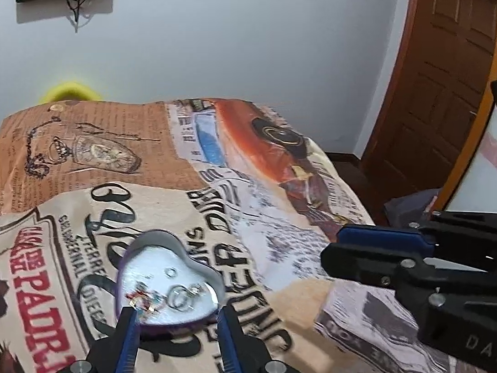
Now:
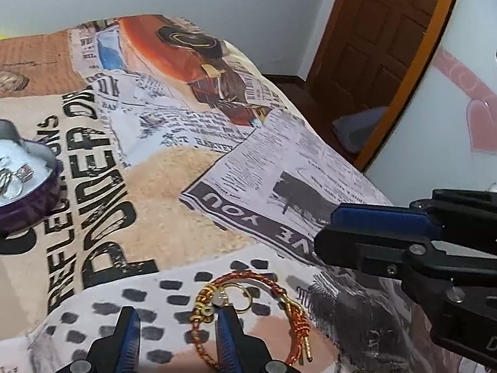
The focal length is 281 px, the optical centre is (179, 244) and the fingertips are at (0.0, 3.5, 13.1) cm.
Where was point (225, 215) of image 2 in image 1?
[340, 340]
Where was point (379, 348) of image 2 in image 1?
out of view
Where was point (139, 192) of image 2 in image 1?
[288, 321]
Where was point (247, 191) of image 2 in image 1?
[349, 316]
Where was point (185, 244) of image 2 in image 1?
[322, 363]
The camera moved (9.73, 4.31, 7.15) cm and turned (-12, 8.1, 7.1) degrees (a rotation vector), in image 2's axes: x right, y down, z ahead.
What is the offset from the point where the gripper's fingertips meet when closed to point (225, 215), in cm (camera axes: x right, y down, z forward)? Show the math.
Same point in image 1: (340, 340)
Lens distortion: too large to triangulate
Depth ≈ 18.8 cm
Right of the camera = (x - centre x) × depth / focal length = (225 - 179) × 18.8 / 281 = 3.1 cm
Down from the camera = (y - centre y) × depth / focal length = (215 - 244) × 18.8 / 281 = -1.9 cm
Offset = (right, down, depth) - fingertips = (3.1, -1.9, 18.8) - (0.0, 3.5, 13.1) = (3.1, -5.4, 5.7) cm
Between the fingers? no
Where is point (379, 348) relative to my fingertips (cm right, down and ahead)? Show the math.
Same point in image 1: out of view, so can't triangulate
Depth ≈ 11.4 cm
Right of the camera ≈ 10.7 cm
Down from the camera ≈ 5.5 cm
Offset = (right, down, depth) - fingertips = (10.7, 5.5, 11.4) - (0.0, 3.5, 13.1) = (10.7, 2.0, -1.7) cm
Between the fingers? no
